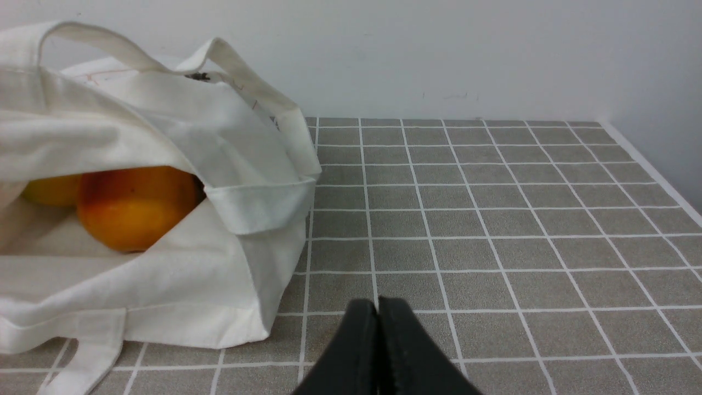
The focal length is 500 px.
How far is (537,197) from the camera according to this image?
470 mm

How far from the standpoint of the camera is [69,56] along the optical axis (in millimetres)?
535

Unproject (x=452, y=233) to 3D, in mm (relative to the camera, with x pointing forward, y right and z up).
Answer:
(422, 77, -23)

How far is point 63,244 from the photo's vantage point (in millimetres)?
352

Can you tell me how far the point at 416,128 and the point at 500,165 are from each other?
0.398 feet

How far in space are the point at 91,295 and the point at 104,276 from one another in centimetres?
1.2

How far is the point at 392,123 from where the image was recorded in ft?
1.99

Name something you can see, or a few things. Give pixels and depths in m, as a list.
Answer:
- bag (219,143): 0.259 m

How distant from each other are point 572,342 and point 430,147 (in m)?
0.28

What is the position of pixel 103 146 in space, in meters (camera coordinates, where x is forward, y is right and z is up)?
(0.244, -0.126, 0.029)

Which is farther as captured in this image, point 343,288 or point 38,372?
point 343,288

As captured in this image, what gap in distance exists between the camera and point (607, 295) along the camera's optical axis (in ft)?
1.19

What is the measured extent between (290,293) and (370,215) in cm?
11.5

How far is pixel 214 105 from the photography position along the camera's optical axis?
28.0 cm

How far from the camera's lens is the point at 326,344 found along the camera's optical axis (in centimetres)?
32.1

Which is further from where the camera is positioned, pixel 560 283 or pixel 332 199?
pixel 332 199

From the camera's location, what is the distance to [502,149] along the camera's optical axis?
1.816 feet

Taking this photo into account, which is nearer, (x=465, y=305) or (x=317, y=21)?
(x=465, y=305)
